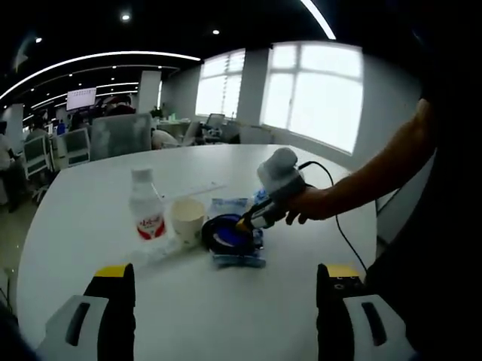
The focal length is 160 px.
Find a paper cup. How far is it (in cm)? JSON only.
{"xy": [188, 212], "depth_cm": 30.2}
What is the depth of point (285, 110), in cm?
248.7
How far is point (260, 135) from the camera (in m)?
1.904
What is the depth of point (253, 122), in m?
3.015
